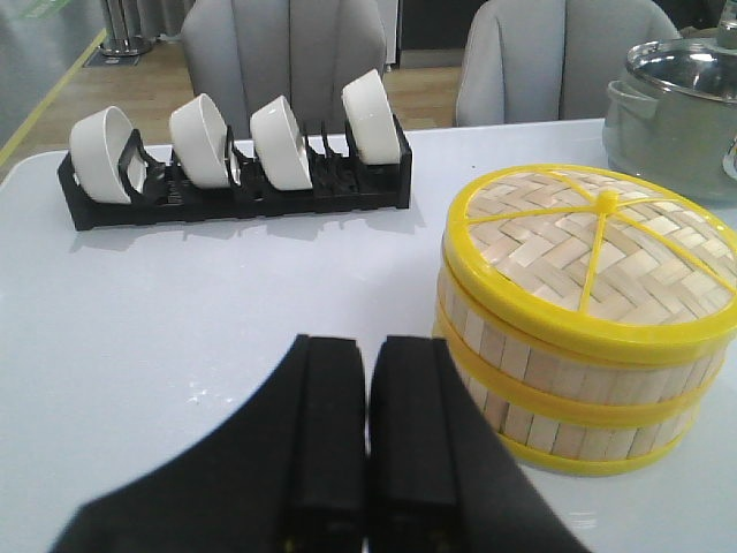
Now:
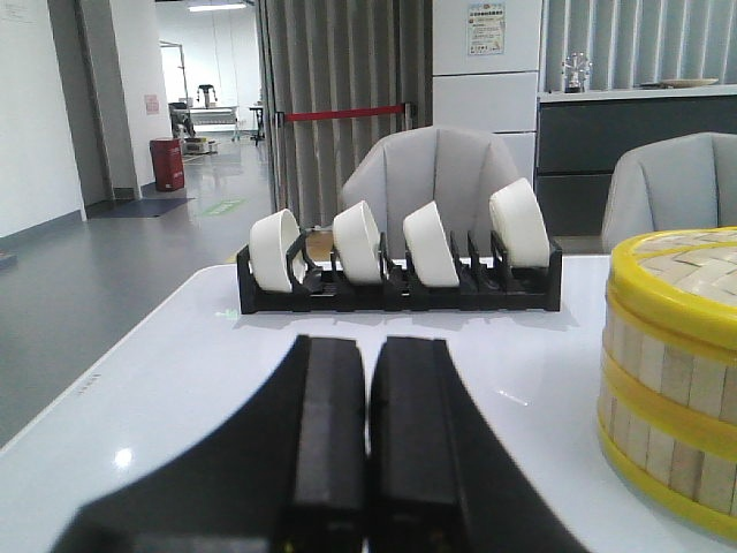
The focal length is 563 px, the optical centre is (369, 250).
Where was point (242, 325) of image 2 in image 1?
[79, 247]
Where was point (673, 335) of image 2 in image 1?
[491, 315]
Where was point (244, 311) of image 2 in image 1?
[79, 228]
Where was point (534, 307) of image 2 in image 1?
[386, 205]
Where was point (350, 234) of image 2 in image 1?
[190, 138]
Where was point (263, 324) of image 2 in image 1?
[104, 243]
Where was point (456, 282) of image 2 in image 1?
[310, 185]
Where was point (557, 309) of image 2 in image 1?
[407, 206]
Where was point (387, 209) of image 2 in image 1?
[238, 46]
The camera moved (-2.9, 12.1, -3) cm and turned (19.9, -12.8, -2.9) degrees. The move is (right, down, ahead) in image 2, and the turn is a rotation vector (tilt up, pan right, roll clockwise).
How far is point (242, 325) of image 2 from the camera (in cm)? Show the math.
In image 1: (79, 247)
Lens distortion: small
Corrected for the turn = (79, 247) rotated by (-19.9, 12.8, 2.9) degrees = (209, 431)
Parallax in y = 431 - 325 = 106 px
Pixels from centre = 431 - 250 = 181 px
Depth = (focal length * move down - pixels from centre * move ahead) / parallax = (563 * 12.1 - 181 * (-3)) / 106 = (6812.3 - (-543)) / 106 = 7355.3 / 106 = 69.4 cm
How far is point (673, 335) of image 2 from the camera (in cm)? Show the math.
In image 1: (491, 315)
Lens distortion: small
Corrected for the turn = (491, 315) rotated by (-19.9, 12.8, 2.9) degrees = (647, 558)
Parallax in y = 558 - 335 = 223 px
Pixels from centre = 558 - 250 = 308 px
Depth = (focal length * move down - pixels from centre * move ahead) / parallax = (563 * 12.1 - 308 * (-3)) / 223 = (6812.3 - (-924)) / 223 = 7736.3 / 223 = 34.7 cm
